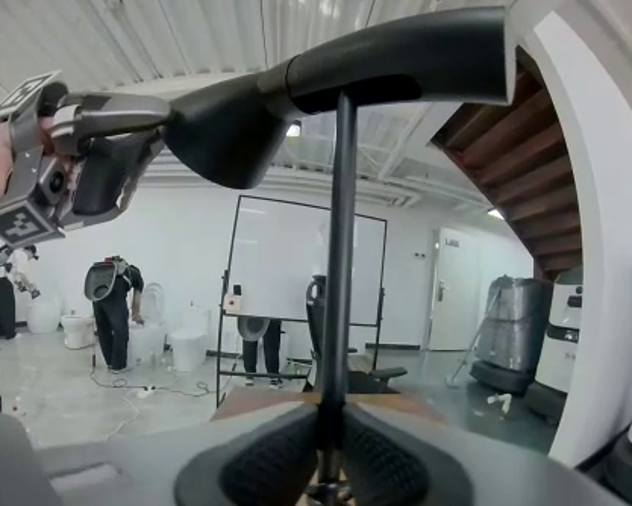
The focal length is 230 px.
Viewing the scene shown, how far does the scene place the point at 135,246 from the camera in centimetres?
300.6

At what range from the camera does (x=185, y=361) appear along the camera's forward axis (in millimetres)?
2275

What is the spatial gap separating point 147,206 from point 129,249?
0.69m

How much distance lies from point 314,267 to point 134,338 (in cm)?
236.0

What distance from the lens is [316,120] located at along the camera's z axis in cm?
242.0

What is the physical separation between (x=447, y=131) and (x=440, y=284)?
88.86 inches

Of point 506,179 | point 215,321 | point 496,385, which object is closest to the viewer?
point 496,385

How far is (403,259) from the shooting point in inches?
133.63

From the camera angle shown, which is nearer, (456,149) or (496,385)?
(496,385)

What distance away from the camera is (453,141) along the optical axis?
205.2 centimetres

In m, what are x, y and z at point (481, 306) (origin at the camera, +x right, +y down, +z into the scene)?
(2.846, 0.849, 3.304)

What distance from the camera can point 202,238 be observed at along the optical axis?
10.237 ft

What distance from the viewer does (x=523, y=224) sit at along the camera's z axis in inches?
82.22

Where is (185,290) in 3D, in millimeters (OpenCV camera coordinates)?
(-1834, 474, 2976)

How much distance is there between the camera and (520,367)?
1352 millimetres

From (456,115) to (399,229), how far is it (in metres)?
1.89

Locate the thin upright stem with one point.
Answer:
(341, 284)

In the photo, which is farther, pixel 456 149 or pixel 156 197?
pixel 156 197
